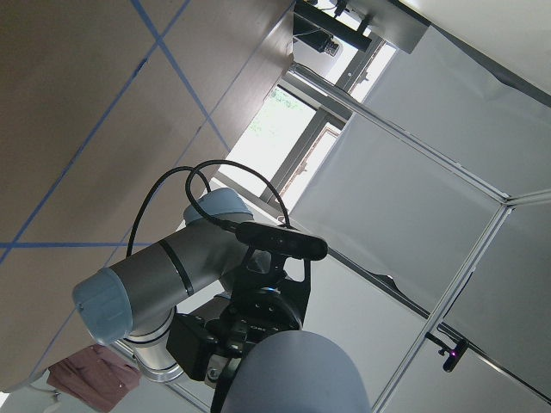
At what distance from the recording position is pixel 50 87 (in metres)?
0.495

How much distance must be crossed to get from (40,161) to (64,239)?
0.234 meters

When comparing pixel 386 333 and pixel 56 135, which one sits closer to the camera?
pixel 56 135

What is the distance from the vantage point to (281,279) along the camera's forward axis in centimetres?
38.7

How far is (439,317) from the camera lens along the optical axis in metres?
1.337

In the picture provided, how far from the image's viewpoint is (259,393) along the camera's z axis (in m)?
0.186

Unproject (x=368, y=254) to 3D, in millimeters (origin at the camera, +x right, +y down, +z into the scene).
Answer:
(634, 316, 2742)

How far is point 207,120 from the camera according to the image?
1.039 m

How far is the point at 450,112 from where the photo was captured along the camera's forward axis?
2844 millimetres

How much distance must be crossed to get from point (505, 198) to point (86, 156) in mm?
1330

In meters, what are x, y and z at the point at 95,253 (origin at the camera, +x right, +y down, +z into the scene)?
(-0.408, 0.103, 0.908)

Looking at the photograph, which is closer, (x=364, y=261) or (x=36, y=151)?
(x=36, y=151)

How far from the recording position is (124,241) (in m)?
1.023

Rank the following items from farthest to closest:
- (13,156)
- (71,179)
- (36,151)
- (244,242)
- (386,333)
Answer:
(386,333) → (71,179) → (36,151) → (13,156) → (244,242)

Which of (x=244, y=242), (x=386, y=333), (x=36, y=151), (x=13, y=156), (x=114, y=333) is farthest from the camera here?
(x=386, y=333)

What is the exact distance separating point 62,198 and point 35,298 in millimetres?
260

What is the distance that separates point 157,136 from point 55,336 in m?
0.576

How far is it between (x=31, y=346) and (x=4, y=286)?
1.018ft

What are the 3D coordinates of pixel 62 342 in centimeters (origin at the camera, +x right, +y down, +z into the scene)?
(-56.4, 35.4, 105.5)

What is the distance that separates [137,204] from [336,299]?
1.958m

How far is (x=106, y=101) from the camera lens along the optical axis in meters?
0.613

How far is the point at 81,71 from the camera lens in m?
0.527

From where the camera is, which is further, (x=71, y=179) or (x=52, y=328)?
(x=52, y=328)
